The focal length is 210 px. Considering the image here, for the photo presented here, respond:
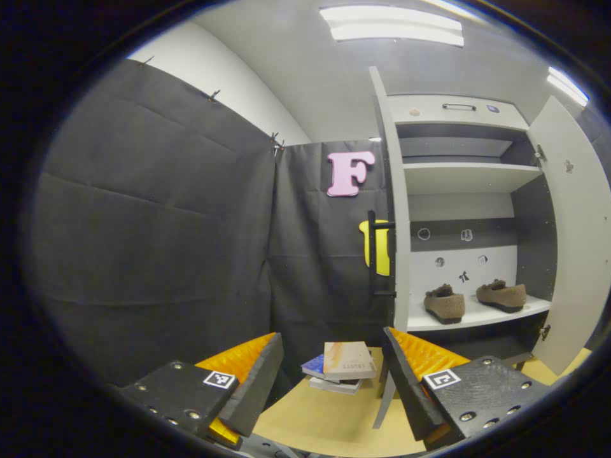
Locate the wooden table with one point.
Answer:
[328, 426]

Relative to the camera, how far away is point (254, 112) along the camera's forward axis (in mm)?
1610

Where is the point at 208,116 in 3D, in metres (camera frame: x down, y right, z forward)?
(-0.678, -0.541, 0.840)

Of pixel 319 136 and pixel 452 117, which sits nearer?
pixel 452 117

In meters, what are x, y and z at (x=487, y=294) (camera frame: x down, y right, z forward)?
(0.233, 0.550, 0.404)

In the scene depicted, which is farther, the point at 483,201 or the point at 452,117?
the point at 483,201

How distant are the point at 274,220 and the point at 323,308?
642 millimetres

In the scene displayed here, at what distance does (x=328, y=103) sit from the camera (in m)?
2.097

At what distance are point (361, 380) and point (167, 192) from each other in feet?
3.515

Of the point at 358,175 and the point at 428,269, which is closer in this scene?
the point at 428,269

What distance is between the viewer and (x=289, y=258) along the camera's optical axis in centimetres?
113.3

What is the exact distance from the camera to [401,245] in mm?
205

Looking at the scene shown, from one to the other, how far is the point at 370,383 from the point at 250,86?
8.587 ft

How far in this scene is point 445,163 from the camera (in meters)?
0.422

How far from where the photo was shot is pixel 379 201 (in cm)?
104.8

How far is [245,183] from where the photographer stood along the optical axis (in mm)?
1094

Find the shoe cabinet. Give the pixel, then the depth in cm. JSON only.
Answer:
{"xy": [461, 210], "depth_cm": 60.1}

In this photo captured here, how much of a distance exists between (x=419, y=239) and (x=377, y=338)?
66.9 cm

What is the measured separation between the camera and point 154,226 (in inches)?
24.78
